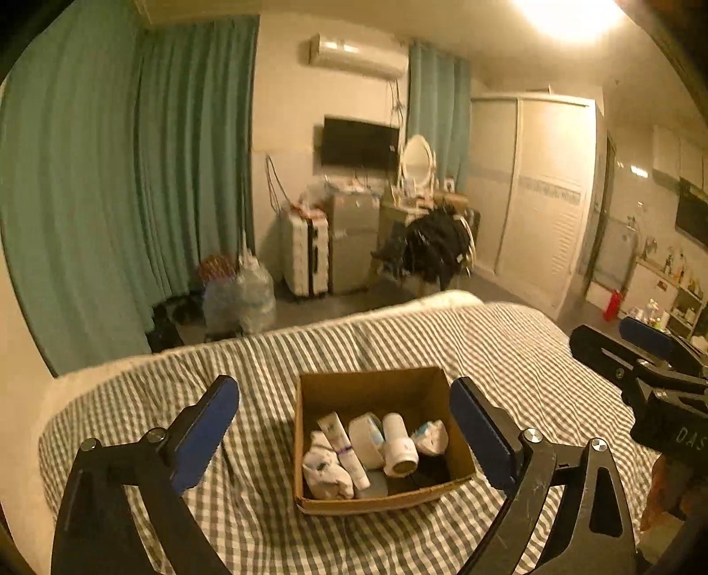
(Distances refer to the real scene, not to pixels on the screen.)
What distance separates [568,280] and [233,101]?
3128mm

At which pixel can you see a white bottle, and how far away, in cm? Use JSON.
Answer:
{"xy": [398, 442], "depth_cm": 32.1}

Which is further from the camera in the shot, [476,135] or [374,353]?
[476,135]

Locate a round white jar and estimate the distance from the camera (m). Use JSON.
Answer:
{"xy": [365, 438], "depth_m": 0.339}

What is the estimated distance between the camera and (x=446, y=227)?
150.5 centimetres

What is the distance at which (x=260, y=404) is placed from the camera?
1.336ft

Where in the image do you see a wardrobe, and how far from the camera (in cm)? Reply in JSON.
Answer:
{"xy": [540, 190], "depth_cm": 181.0}

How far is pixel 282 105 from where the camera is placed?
69.00 inches

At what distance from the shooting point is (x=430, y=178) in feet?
7.84

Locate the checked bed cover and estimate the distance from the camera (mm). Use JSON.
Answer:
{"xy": [509, 354], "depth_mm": 575}

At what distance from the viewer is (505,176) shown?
2101mm

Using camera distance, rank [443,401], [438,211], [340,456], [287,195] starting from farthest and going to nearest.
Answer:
[287,195] → [438,211] → [443,401] → [340,456]

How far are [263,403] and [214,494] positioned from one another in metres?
0.19

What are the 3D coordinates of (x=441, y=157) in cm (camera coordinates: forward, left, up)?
(236.5, -98.4, 142.2)

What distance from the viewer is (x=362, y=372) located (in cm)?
38.5

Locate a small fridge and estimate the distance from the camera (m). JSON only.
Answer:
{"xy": [352, 239], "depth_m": 2.152}

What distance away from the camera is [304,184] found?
2134 millimetres

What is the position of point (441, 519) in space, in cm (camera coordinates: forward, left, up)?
(26.8, -13.7, -30.9)

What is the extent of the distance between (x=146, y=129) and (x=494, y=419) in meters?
2.27

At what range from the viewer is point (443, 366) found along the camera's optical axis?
53.9 cm

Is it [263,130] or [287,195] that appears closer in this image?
[263,130]

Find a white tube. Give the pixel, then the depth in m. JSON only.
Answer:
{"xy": [343, 442], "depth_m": 0.321}

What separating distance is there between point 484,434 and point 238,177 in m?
2.31
